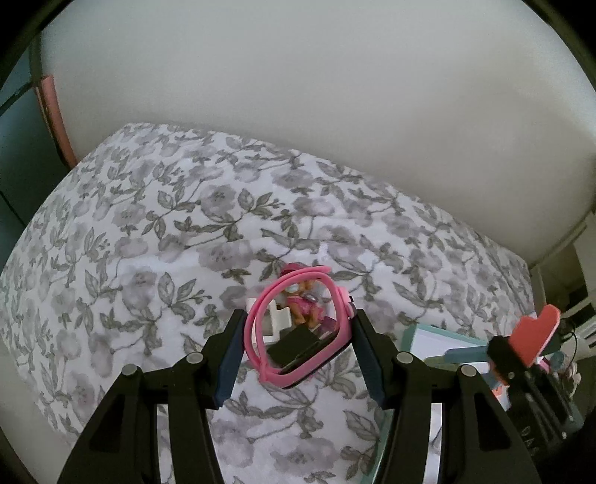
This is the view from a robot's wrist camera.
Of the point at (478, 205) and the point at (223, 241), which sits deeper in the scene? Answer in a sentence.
Seen from the camera, of the point at (478, 205) and the point at (223, 241) the further one is the point at (478, 205).
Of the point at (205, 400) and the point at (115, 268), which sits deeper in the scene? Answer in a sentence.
Seen from the camera, of the point at (205, 400) and the point at (115, 268) the further one is the point at (115, 268).
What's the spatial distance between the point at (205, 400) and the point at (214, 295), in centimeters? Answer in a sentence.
Measured point to point, the point at (205, 400) and the point at (214, 295) are 22.3 centimetres apart.
